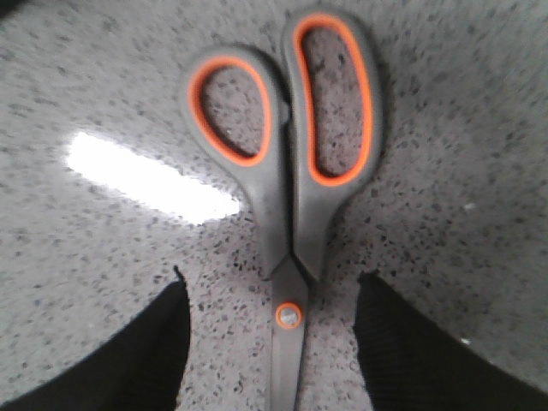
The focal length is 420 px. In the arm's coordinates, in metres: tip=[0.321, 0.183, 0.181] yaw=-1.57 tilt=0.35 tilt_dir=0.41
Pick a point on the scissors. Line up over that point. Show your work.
Scissors: pixel (292, 220)
Where the gripper would land: (296, 269)
Offset right in the image ≈ -0.001 m
Offset up in the image ≈ 0.020 m
Image right, in the arm's axes = (cos(yaw), sin(yaw)) = (cos(-1.57), sin(-1.57)) = (0.001, -1.000)
Image up, in the arm's axes = (-sin(yaw), cos(yaw)) = (1.000, 0.001)
Move = offset right · image right + offset up · image up = -0.001 · (0.001, -1.000) + 0.020 · (1.000, 0.001) = (0.020, 0.001) m
New position = tip + move = (0.321, 0.183) + (0.020, 0.001) = (0.341, 0.184) m
Length of the move = √(0.020² + 0.001²) = 0.02002 m
Lined up before moving (within 0.02 m)? 0.02002 ≥ 0.02, so no
